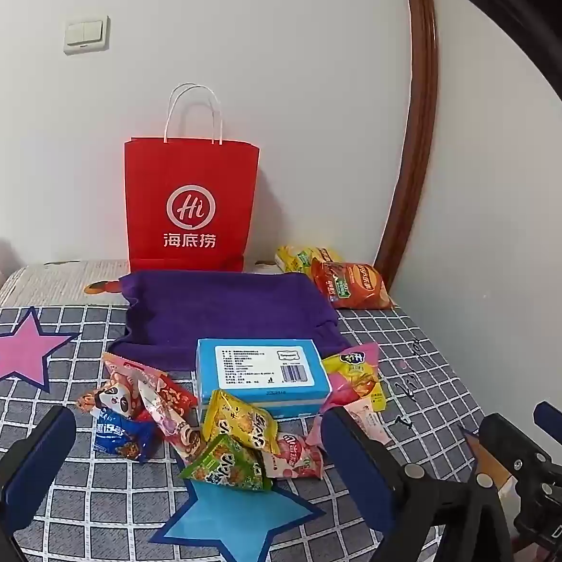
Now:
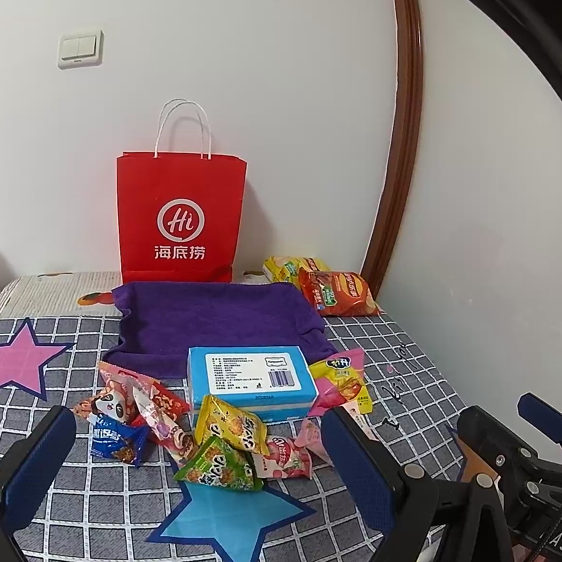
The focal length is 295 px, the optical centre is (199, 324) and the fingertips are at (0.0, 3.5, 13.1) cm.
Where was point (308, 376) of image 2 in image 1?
[322, 371]
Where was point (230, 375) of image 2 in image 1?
[241, 369]
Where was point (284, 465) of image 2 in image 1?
[295, 465]
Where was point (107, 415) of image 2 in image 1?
[111, 409]
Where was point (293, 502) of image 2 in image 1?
[303, 504]
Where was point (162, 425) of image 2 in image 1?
[169, 421]
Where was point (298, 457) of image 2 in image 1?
[309, 456]
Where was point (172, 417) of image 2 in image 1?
[179, 412]
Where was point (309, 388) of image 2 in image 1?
[322, 383]
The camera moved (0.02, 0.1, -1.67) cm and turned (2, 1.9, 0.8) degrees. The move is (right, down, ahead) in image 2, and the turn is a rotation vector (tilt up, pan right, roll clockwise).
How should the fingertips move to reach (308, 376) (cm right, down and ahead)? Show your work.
Same point in image 1: (322, 371)
Lens distortion: small
With the camera's turn undone = (322, 371) rotated by (-2, -1.9, -0.8) degrees = (312, 379)
Disparity in x = 312 - 308 = 4 px, too small to triangulate
Depth ≈ 35.4 cm
Right of the camera ≈ 13.9 cm
Down from the camera ≈ 6.7 cm
From the fingertips = (right, down, depth) - fingertips = (13.9, 6.7, 35.4) - (0.0, 3.5, 13.1) = (13.9, 3.2, 22.3) cm
Between the fingers? no
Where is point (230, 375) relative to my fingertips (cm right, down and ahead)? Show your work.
Same point in image 1: (241, 369)
Lens distortion: small
With the camera's turn undone = (241, 369) rotated by (-2, -1.9, -0.8) degrees = (232, 379)
Disparity in y = 379 - 375 = 4 px, too small to triangulate
Depth ≈ 34.7 cm
Right of the camera ≈ 3.7 cm
Down from the camera ≈ 6.2 cm
From the fingertips = (right, down, depth) - fingertips = (3.7, 6.2, 34.7) - (0.0, 3.5, 13.1) = (3.7, 2.7, 21.6) cm
Between the fingers? no
